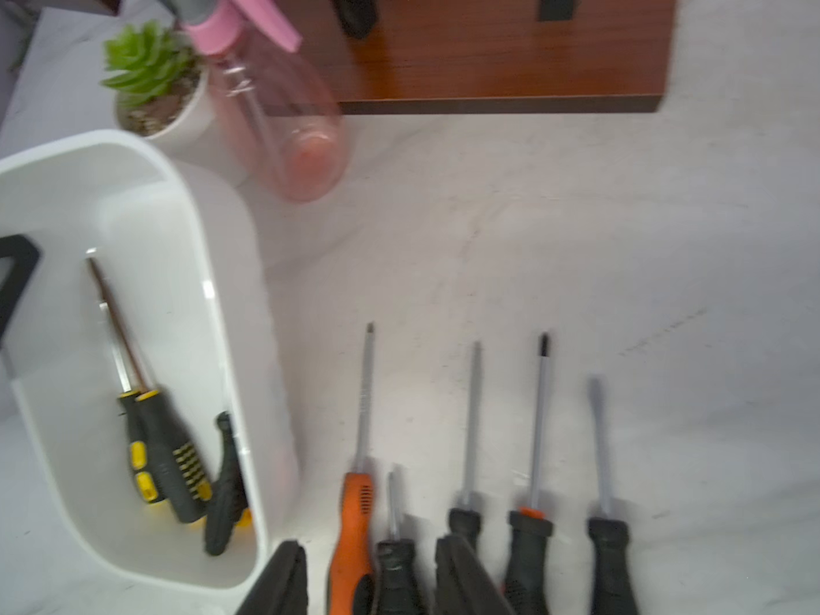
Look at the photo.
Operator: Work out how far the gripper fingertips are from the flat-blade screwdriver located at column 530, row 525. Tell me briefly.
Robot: Approximately 0.156 meters.
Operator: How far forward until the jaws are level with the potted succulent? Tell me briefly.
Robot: I'd say 0.278 meters.
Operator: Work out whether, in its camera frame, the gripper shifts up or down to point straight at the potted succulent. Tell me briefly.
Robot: I'd say up.
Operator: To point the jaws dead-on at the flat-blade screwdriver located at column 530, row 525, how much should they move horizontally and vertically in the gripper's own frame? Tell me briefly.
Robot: Move the gripper 0.089 meters right and 0.094 meters down.
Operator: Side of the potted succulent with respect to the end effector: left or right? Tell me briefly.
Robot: I'm going with left.
